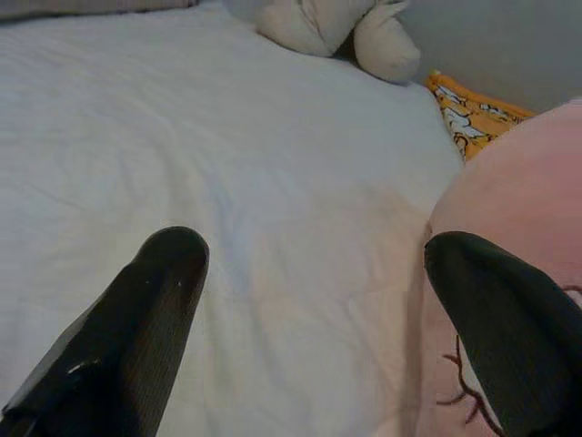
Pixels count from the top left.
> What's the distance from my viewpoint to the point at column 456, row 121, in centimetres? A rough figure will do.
88
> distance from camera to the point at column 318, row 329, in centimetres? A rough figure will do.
30
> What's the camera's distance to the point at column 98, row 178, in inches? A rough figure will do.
14
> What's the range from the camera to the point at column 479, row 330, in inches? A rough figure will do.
3
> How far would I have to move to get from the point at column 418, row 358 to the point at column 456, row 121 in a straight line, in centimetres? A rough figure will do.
73
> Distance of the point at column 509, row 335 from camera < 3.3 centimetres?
Nope.
